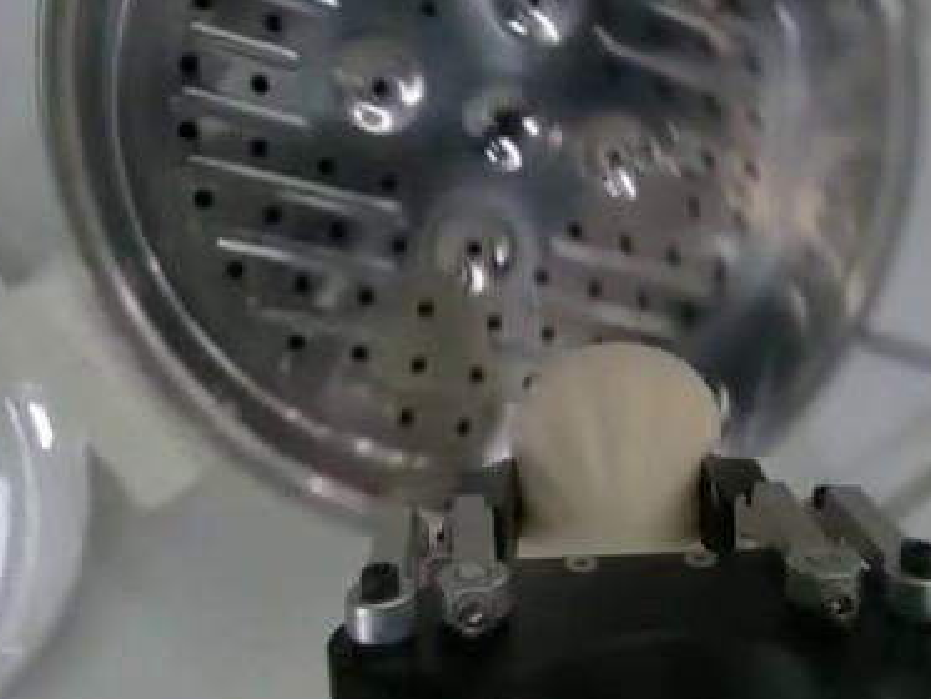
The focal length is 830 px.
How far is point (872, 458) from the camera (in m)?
0.606
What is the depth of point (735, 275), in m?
0.358
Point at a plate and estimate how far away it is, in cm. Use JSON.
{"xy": [1, 567], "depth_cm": 42.7}
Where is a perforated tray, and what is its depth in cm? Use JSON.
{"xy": [477, 143], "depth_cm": 32.7}
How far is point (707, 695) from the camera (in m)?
0.128
